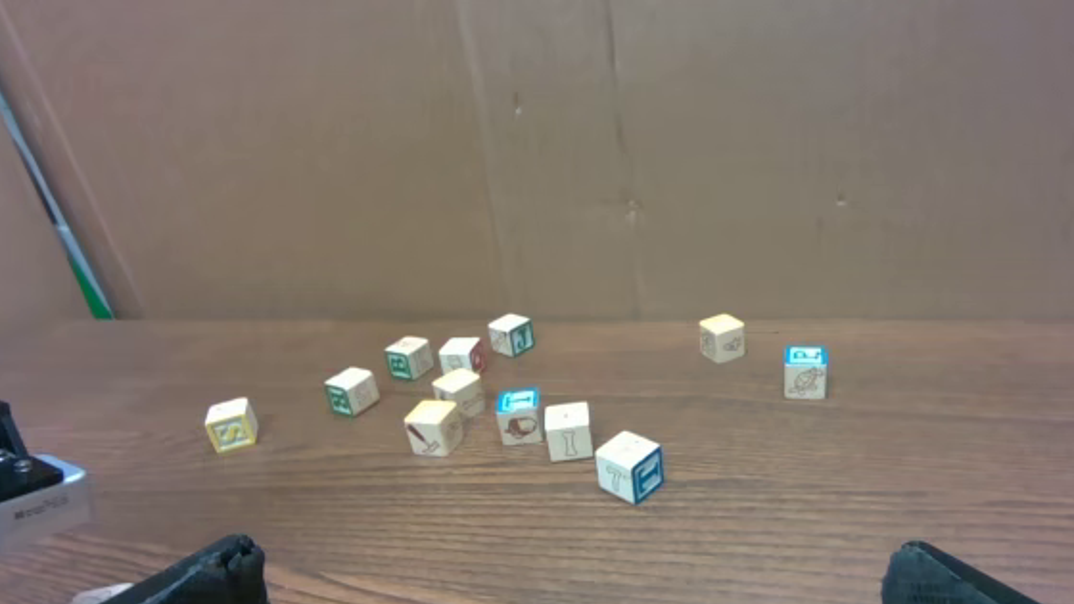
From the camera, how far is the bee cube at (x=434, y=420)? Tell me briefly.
Measured from the camera, the bee cube at (x=434, y=420) is 18.1 inches away.

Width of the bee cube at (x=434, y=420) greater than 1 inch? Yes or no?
yes

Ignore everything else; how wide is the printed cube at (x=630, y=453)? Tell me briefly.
For the printed cube at (x=630, y=453), the width is 1.6 inches.

